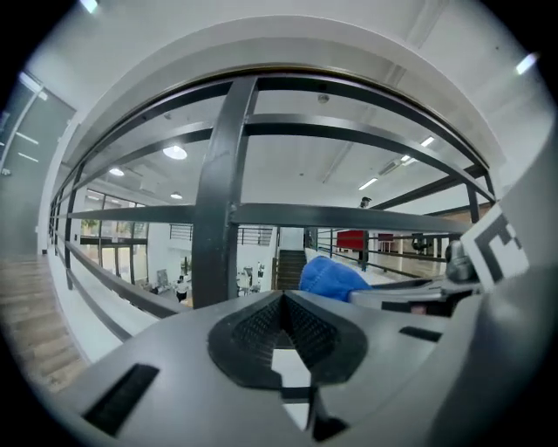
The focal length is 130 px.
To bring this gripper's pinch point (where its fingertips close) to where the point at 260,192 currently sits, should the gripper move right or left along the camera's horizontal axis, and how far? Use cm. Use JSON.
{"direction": "left", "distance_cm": 110.5}

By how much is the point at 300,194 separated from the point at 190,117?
5.43 metres

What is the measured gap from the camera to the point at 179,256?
7.31 metres

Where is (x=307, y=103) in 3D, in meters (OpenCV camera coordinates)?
(0.605, -2.888, 2.433)

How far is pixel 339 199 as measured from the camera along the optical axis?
6.46 metres

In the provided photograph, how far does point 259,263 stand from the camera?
6204 millimetres

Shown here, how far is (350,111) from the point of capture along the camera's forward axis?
240.2 centimetres

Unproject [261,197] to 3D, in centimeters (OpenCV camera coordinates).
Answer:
(-105.2, -141.7, 661.0)

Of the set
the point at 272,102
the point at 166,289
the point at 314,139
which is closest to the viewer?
the point at 272,102

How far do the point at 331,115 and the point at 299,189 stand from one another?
4007 millimetres

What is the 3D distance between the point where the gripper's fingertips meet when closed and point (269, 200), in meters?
6.66

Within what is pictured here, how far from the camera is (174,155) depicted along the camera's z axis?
219.3 cm

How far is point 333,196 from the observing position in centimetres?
648.5

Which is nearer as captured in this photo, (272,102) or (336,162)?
(272,102)

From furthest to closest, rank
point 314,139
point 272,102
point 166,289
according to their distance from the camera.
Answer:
point 166,289 → point 314,139 → point 272,102

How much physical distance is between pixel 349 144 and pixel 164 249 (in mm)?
10036

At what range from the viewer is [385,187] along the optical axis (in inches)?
208.34

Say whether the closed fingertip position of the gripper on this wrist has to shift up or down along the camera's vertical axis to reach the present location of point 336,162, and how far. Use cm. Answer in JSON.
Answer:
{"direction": "up", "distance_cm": 243.5}

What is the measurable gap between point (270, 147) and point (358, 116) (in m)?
2.93

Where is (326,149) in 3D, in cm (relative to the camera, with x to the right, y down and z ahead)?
(156.2, -264.7, 411.3)

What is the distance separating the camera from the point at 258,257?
6245 mm

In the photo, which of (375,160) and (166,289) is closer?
(375,160)

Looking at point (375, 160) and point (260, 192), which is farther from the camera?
point (260, 192)

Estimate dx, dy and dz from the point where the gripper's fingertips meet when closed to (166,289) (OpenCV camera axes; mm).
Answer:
(-6355, 3463, 5333)

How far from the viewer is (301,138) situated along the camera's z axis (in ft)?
12.10

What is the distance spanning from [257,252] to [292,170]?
4.21 metres

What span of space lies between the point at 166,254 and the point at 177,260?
40.07 inches
